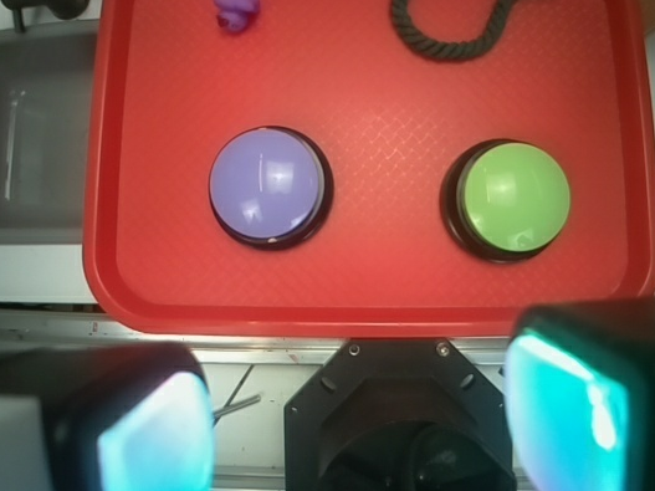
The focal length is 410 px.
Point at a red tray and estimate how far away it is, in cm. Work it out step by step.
Pixel: (369, 292)
Edge pixels: (91, 133), (651, 133)
Size in pixels = 651 − 91 = 560 px
True size ≈ 40.6 cm
Distance = focal length × true size ÷ size in pixels = 410 × 40.6 ÷ 560 = 29.7 cm
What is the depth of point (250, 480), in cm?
28.3
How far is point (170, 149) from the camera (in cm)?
29.6
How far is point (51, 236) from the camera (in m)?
0.30
